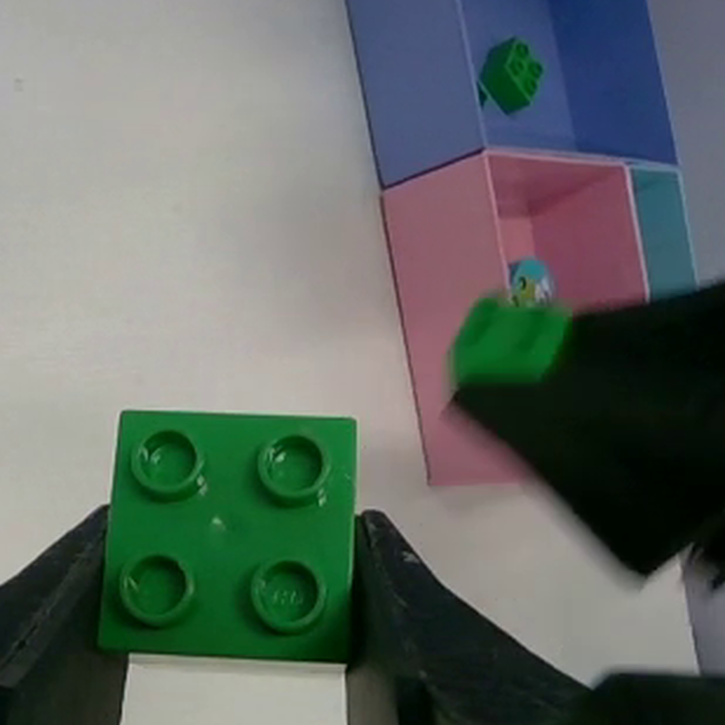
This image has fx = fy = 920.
Query: What's the actual width across the loose brick at pixel x=512, y=76? Roughly is fine.
Result: 4 centimetres
Query: Seen from the camera, which is farther off, the joined containers or the plain green brick at pixel x=231, y=529?
Result: the joined containers
